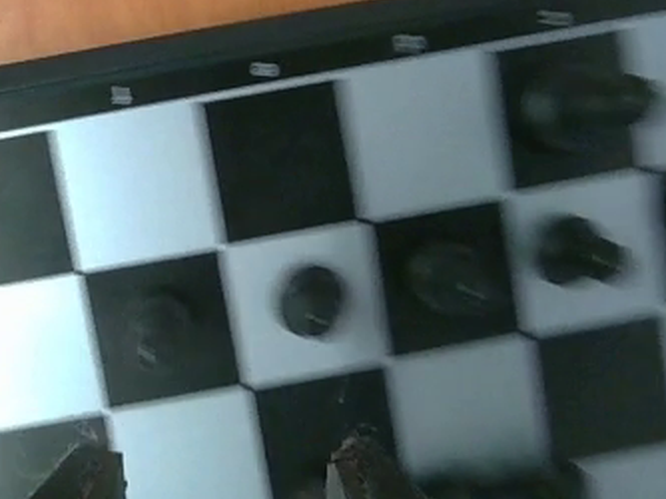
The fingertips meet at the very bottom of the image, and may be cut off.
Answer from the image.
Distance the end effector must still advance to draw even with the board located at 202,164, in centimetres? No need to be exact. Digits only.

8

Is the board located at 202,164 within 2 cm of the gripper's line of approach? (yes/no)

yes

